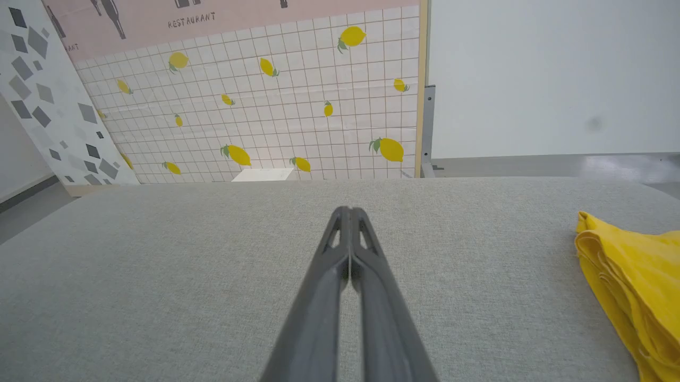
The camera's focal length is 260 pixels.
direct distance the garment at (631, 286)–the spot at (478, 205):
17.1 cm
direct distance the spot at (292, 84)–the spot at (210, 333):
77.9 cm
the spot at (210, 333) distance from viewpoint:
21.9 cm
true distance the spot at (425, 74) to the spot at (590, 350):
74.5 cm
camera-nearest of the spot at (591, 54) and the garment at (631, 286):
the garment at (631, 286)
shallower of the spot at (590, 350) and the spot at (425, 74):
the spot at (590, 350)
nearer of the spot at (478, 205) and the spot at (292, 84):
the spot at (478, 205)
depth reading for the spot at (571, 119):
89.6 cm
